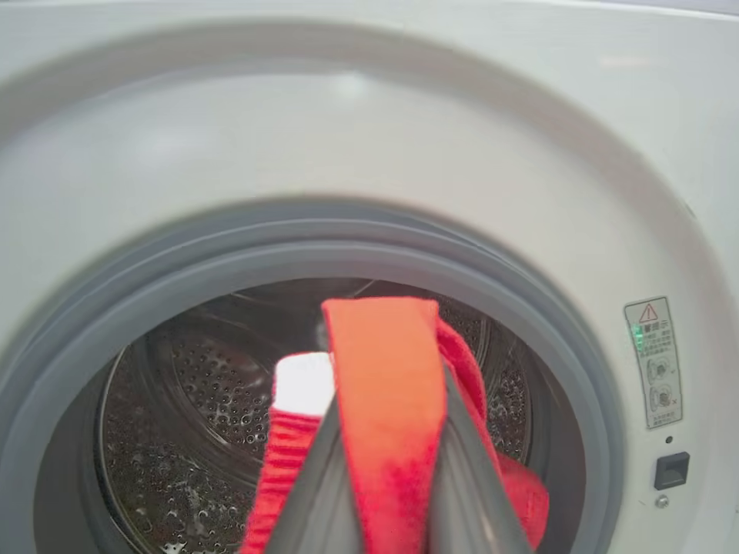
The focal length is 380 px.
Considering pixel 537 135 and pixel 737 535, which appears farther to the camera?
pixel 737 535

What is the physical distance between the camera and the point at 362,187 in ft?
0.449

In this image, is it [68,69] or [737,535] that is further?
[737,535]

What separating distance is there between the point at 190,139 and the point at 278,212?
3.6cm

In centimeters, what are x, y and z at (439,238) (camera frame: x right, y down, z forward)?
(2.7, -1.5, 14.4)

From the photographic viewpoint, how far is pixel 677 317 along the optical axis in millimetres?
171

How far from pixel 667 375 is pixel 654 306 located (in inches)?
1.61

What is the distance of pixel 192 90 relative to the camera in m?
0.120

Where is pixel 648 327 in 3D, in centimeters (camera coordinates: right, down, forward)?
(13.5, 2.5, 17.1)

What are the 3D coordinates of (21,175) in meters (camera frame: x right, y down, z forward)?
(-0.111, -0.033, 0.124)

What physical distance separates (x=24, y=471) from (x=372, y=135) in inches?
7.38

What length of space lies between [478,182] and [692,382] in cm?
16.2

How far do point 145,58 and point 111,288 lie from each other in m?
0.078

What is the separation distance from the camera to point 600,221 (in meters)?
0.153

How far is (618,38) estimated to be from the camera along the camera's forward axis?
0.123m

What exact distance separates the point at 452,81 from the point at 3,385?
19.7 centimetres

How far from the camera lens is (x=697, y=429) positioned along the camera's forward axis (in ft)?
0.621

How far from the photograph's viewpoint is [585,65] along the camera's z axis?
124mm

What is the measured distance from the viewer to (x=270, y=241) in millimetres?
141

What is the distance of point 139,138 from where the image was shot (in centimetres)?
12.4

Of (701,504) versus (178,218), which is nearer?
(178,218)
